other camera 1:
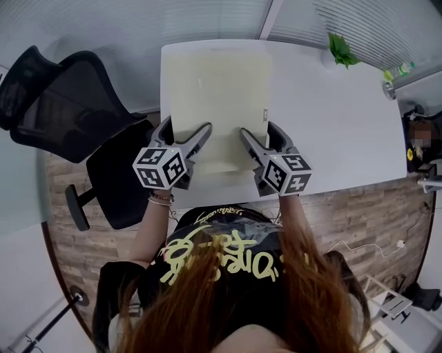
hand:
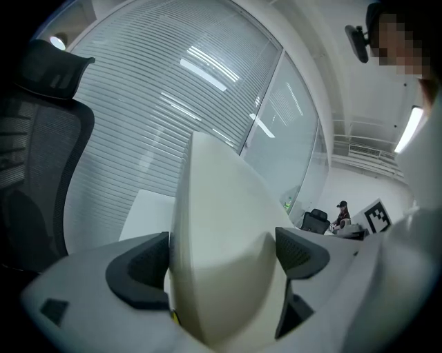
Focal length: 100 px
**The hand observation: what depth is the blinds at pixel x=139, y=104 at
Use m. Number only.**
0.283

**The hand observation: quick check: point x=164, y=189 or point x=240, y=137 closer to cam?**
point x=164, y=189

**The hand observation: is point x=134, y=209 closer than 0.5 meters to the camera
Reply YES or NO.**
YES

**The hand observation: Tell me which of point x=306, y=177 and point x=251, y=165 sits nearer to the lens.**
point x=251, y=165

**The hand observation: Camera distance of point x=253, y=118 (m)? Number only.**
0.553

